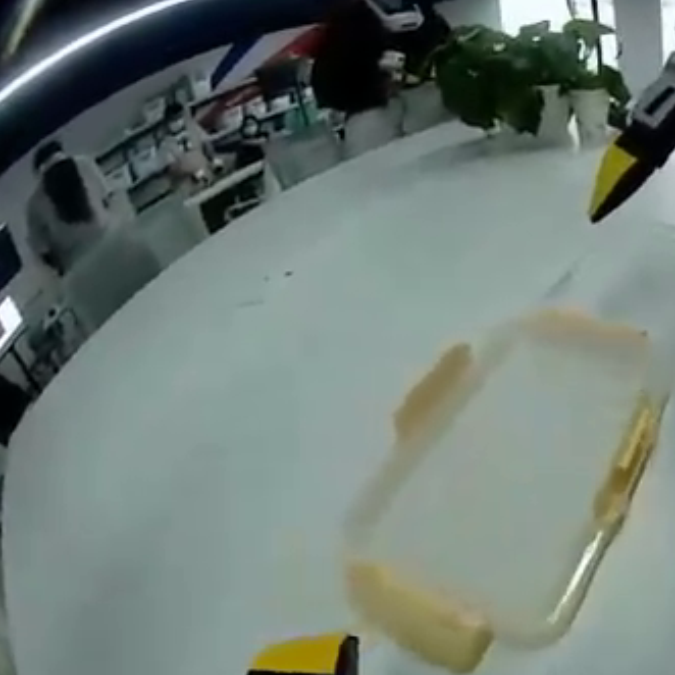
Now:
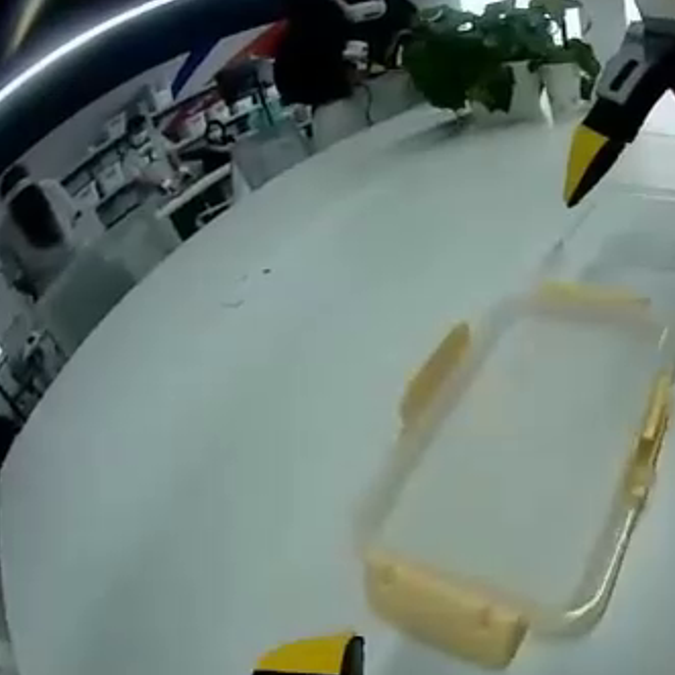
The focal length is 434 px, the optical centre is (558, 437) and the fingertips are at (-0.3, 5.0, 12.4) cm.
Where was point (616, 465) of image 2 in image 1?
[592, 491]
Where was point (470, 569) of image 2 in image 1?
[448, 579]
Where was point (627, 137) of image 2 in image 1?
[657, 161]
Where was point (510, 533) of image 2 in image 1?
[488, 546]
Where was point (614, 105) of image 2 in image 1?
[648, 128]
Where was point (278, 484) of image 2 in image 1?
[276, 485]
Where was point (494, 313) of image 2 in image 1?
[497, 335]
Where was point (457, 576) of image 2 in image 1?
[435, 583]
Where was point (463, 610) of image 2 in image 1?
[434, 615]
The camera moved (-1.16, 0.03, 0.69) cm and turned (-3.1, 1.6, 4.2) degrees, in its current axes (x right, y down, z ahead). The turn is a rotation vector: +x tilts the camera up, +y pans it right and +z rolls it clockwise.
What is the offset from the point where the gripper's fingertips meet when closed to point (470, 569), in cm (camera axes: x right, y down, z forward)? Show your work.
In image 1: (448, 579)
Lens distortion: too large to triangulate
Depth ≈ 16.2 cm
Right of the camera ≈ -3.5 cm
Down from the camera ≈ 5.2 cm
From the fingertips = (right, down, depth) − fingertips = (-3.5, 5.2, 16.2) − (-0.3, 5.0, 12.4) = (-3.2, 0.2, 3.8) cm
Between the fingers? no
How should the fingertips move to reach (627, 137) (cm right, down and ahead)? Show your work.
In image 1: (657, 161)
Lens distortion: too large to triangulate
Depth ≈ 20.1 cm
Right of the camera ≈ 3.9 cm
Down from the camera ≈ -17.0 cm
From the fingertips = (right, down, depth) − fingertips = (3.9, -17.0, 20.1) − (-0.3, 5.0, 12.4) = (4.2, -22.0, 7.7) cm
Between the fingers? no
